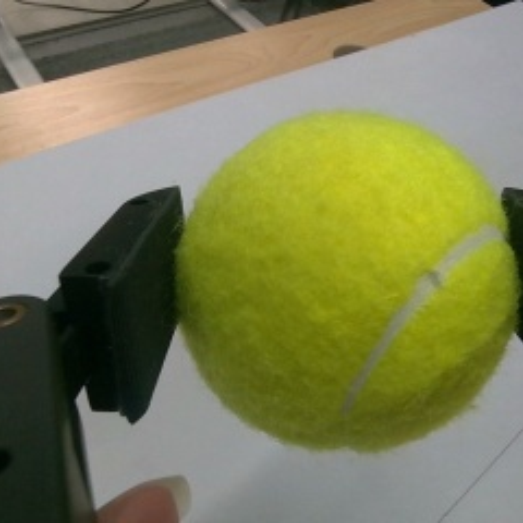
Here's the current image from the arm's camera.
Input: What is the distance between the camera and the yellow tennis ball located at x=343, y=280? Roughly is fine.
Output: roughly 0.08 metres
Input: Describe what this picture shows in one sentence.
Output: A fuzzy yellow-green tennis ball is held between two black gripper jaws above a white surface, with a person's fingertip at the bottom edge.
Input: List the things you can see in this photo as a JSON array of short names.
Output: ["tennis ball", "black gripper jaws", "fingertip", "white surface", "light wooden surface", "dark cable"]
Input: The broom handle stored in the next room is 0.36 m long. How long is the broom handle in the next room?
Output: 0.36 m
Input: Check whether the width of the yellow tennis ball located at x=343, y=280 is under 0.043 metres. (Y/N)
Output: N
